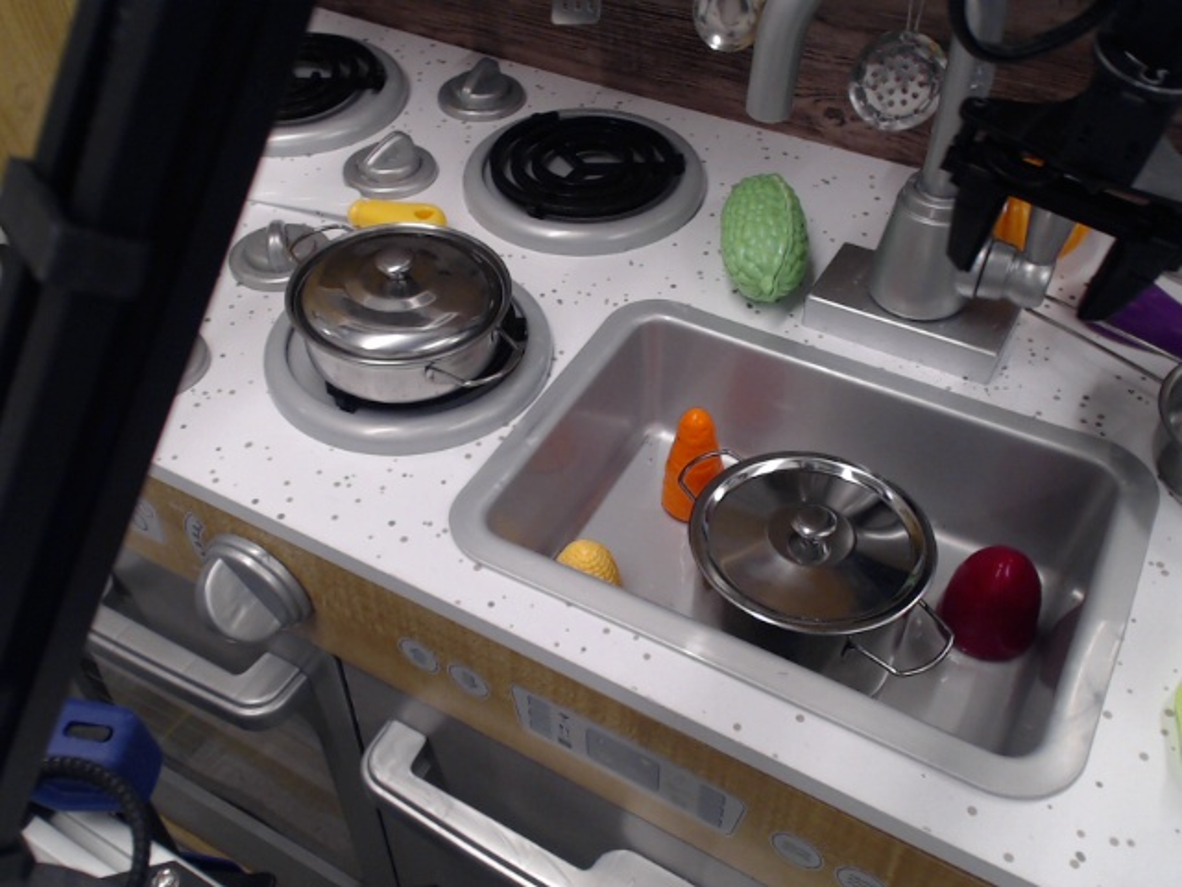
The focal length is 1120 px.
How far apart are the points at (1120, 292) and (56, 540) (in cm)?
39.2
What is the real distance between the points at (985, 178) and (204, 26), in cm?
34.7
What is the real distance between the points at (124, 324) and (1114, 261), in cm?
39.6
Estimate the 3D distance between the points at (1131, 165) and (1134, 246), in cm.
3.3
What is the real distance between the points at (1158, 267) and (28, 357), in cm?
39.0
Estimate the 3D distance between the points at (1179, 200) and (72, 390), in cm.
37.8
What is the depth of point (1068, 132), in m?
0.396
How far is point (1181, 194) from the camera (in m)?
0.397
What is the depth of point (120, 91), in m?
0.136
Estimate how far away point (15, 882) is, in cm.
19.1
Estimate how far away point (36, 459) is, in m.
0.154
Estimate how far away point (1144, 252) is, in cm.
41.1
